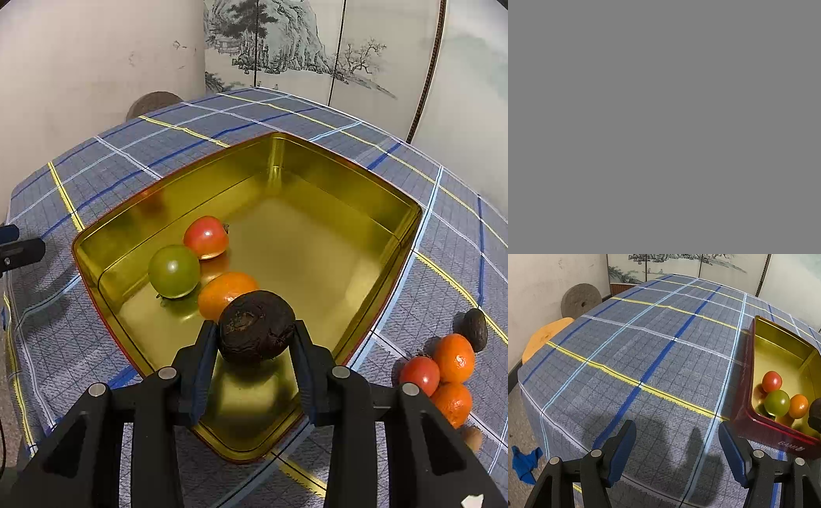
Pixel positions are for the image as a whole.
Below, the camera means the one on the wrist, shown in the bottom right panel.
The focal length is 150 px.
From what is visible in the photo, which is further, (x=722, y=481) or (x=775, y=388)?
(x=775, y=388)

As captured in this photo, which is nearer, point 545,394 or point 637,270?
point 545,394

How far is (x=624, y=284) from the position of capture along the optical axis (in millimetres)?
1319

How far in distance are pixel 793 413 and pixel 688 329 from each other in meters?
0.232

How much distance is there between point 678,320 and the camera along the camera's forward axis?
0.298 metres

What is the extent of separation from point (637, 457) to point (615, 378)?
109 millimetres

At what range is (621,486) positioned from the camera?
12.0 cm

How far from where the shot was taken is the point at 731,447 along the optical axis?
8.0cm

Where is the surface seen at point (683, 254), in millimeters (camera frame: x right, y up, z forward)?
(124, 972, 868)

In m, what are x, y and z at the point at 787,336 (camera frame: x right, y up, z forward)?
(0.257, 0.095, 0.238)

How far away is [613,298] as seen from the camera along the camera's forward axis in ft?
1.219

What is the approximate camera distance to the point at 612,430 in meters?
0.159

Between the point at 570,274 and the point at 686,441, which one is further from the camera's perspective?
the point at 570,274

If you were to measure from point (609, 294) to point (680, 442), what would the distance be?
72.82 inches

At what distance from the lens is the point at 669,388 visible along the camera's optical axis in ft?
0.643

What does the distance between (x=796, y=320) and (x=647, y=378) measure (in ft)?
2.025

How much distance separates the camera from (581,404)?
17.7 centimetres
